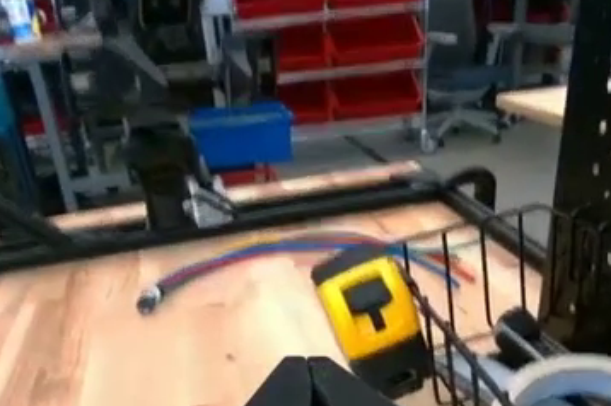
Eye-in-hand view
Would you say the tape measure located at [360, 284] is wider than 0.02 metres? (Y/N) Y
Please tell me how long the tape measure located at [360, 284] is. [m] 0.09 metres
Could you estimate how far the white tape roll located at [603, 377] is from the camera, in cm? 29 centimetres
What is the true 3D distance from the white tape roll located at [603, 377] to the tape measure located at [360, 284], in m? 0.14 metres
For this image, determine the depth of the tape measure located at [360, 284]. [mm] 315 millimetres
